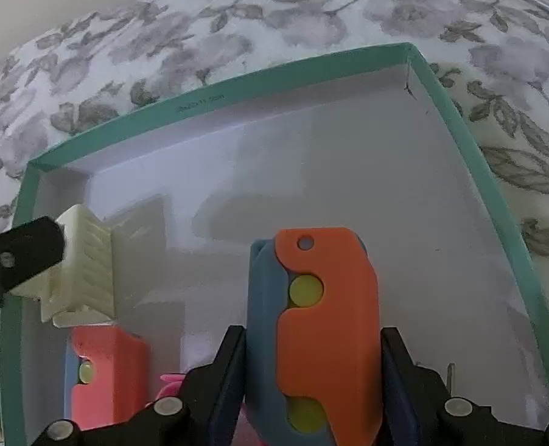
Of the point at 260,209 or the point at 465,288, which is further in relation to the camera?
the point at 260,209

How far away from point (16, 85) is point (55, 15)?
0.117 meters

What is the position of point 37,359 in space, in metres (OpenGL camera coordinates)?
(-0.126, -0.069, -0.158)

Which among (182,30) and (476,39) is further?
(182,30)

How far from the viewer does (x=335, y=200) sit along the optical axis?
0.556 ft

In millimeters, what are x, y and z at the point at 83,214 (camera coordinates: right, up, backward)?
(-92, 5, -164)

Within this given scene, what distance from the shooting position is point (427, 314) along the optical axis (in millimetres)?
138

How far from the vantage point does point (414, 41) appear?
0.214 metres

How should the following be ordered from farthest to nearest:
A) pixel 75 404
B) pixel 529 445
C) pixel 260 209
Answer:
pixel 260 209 → pixel 75 404 → pixel 529 445

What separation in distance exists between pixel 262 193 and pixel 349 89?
76mm

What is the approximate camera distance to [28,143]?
9.89 inches

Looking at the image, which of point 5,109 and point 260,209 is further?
point 5,109

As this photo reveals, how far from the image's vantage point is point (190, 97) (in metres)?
0.187

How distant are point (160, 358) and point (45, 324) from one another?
7.6 centimetres

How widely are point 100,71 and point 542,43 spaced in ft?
1.136

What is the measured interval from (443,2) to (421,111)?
133mm

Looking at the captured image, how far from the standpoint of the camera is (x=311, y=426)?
0.093m

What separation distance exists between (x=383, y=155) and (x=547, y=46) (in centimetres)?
17.4

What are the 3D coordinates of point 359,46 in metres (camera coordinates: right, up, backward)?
(0.053, 0.115, -0.220)

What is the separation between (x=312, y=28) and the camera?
9.31 inches

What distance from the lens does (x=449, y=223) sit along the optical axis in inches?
6.03

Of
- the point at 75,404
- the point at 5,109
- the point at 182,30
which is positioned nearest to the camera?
the point at 75,404

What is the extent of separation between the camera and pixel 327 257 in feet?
0.367
